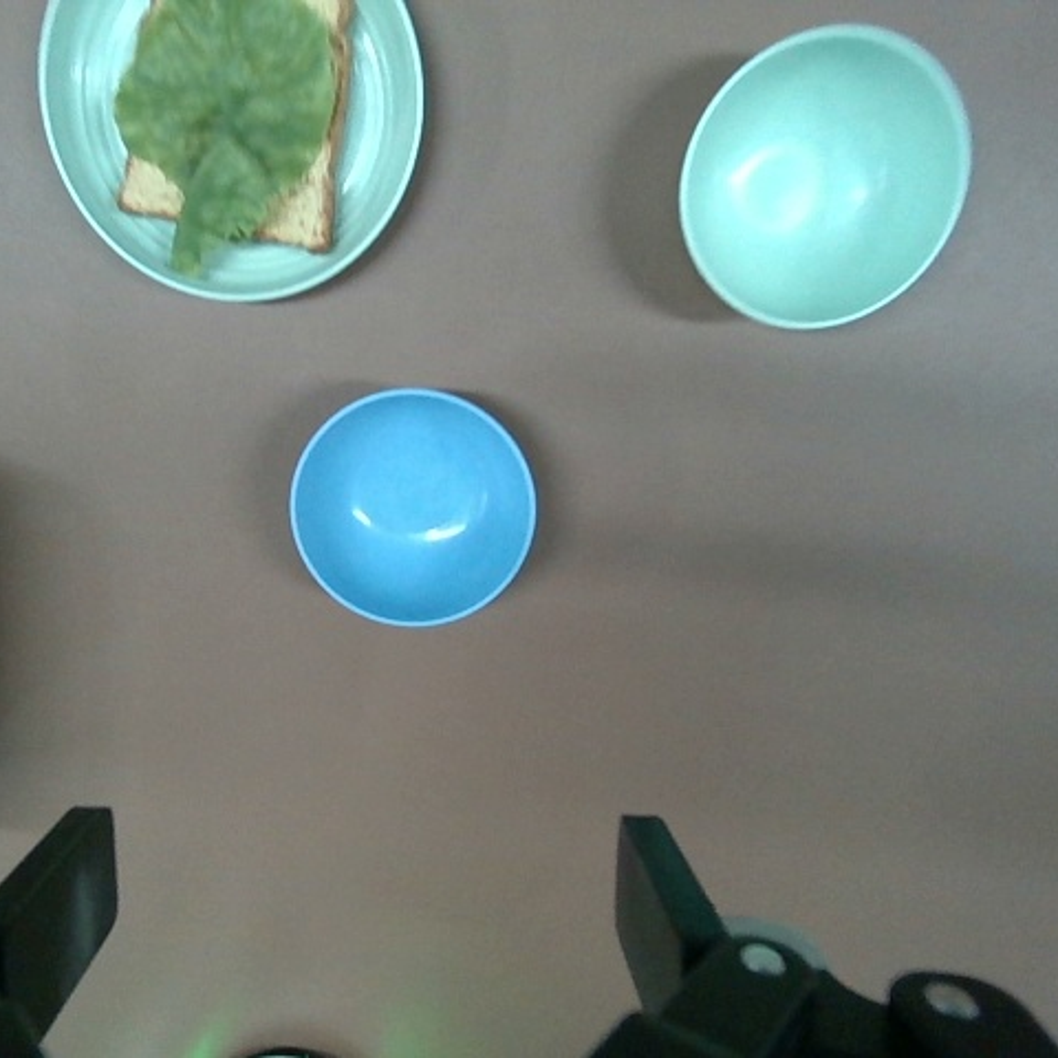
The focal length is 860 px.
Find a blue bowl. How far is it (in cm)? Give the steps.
Pixel: (411, 486)
Endpoints: (292, 506), (534, 506)
Apparent size = 534 - 292 = 242 px
True size: about 13.7 cm
Depth = focal length * true size / apparent size = 860 * 13.7 / 242 = 48.7 cm
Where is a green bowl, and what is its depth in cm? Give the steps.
Pixel: (827, 164)
Endpoints: (729, 79), (922, 272)
Apparent size = sqrt((922 - 729)^2 + (272 - 79)^2) = 273 px
True size: about 13.5 cm
Depth = focal length * true size / apparent size = 860 * 13.5 / 273 = 42.5 cm
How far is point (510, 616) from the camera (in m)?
0.545
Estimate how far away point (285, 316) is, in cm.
49.5
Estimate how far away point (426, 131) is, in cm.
45.9
